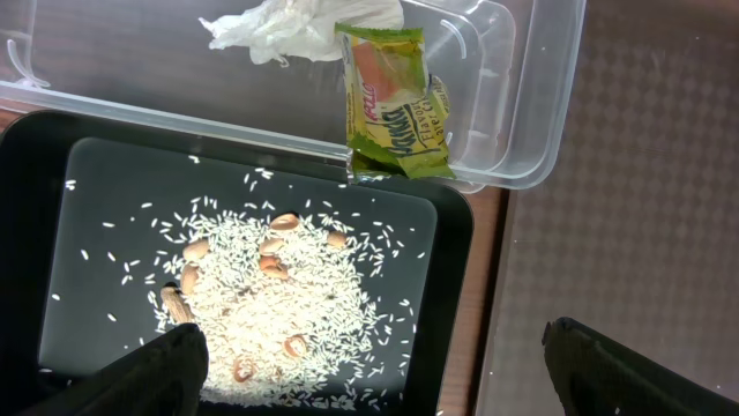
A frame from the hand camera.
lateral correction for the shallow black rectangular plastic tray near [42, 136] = Left.
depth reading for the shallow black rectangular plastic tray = 8.2 in.
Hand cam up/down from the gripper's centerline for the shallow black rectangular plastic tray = Up.
